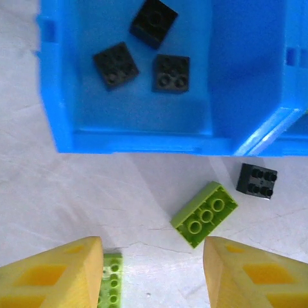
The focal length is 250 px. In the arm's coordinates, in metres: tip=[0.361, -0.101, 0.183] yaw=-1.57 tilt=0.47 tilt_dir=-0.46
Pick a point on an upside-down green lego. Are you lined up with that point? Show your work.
Upside-down green lego: at (205, 214)
Going straight down, the gripper lands at: (116, 185)
Error right in the image ≈ 0.089 m
Error up in the image ≈ -0.031 m
Image right, in the arm's axes = (cos(yaw), sin(yaw)) = (cos(-1.57), sin(-1.57)) = (0.001, -1.000)
Image up, in the arm's axes = (-sin(yaw), cos(yaw)) = (1.000, 0.001)
Move = error right · image right + error up · image up = 0.089 · (0.001, -1.000) + (-0.031) · (1.000, 0.001) = (-0.031, -0.089) m
New position = tip + move = (0.361, -0.101) + (-0.031, -0.089) = (0.330, -0.190) m
Distance to move = √((-0.031)² + (-0.089)²) = 0.094 m
Lined up (within 0.02 m)? 0.094 ≥ 0.02, so no
